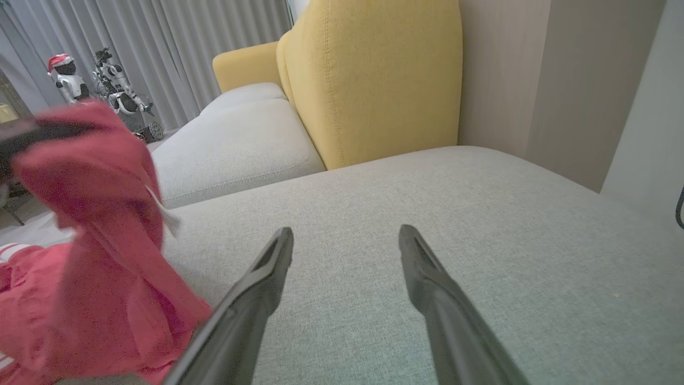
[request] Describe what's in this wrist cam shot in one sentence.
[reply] An open gripper is over a light grey sofa with yellow backrests, with a red cloth item at the left and robots standing by grey curtains in the background.
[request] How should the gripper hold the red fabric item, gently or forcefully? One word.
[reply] Gently
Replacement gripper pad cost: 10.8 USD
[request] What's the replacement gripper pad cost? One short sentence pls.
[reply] The replacement gripper pad costs 10.8 USD.
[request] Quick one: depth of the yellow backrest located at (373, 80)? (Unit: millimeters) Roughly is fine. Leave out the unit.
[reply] 498
